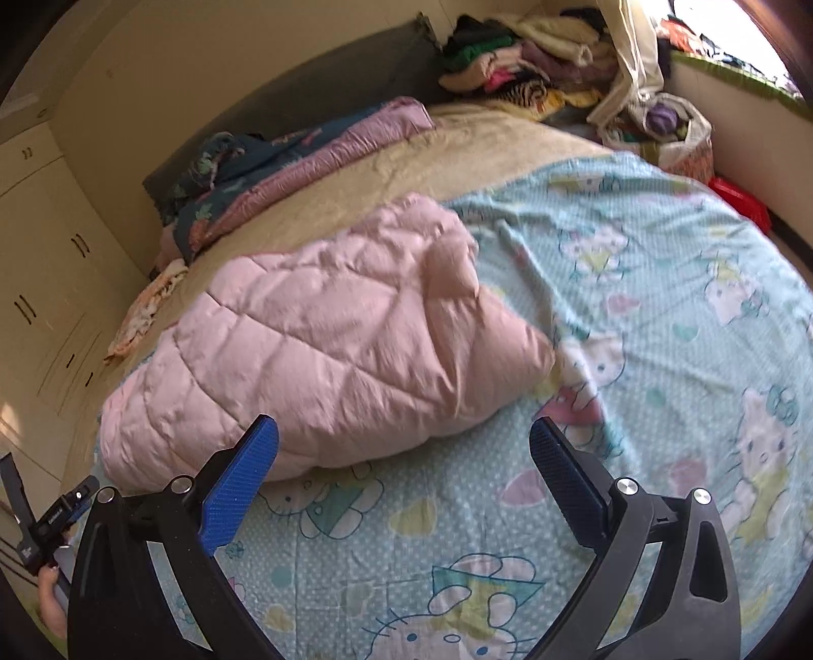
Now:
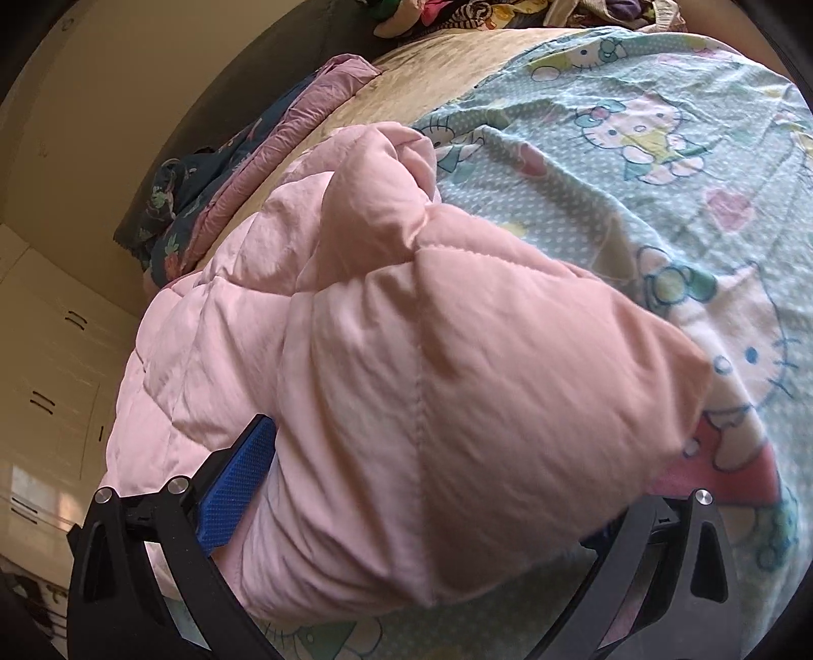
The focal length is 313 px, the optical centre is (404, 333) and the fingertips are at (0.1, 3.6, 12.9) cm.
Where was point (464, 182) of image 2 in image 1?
[480, 256]
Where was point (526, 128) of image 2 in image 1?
[527, 232]
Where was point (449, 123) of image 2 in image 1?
[482, 212]
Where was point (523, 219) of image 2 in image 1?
[506, 288]
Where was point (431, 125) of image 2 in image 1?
[469, 208]
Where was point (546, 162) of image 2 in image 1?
[529, 259]
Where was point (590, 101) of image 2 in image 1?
[574, 223]
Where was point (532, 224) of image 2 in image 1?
[510, 292]
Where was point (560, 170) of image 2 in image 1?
[535, 266]
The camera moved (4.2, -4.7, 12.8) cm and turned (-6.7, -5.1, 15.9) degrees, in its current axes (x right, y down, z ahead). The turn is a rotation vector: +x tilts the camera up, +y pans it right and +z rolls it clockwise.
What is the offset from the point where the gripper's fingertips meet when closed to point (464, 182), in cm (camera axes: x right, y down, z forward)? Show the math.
Same point in image 1: (480, 256)
Lens distortion: too large to triangulate
Depth: about 19.9 cm
Right of the camera: about 4.2 cm
Down from the camera: about -10.6 cm
Offset = (right, down, depth) - fingertips = (4.2, -10.6, 19.9) - (0.1, 3.6, 12.9) = (4.1, -14.2, 7.0) cm
If I closed now, would that point be between the fingertips? no
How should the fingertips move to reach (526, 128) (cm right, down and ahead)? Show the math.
Same point in image 1: (527, 232)
Lens distortion: too large to triangulate
Depth: about 18.3 cm
Right of the camera: about 9.1 cm
Down from the camera: about -15.3 cm
Offset = (right, down, depth) - fingertips = (9.1, -15.3, 18.3) - (0.1, 3.6, 12.9) = (9.0, -18.9, 5.4) cm
If I closed now, would that point be between the fingertips? no
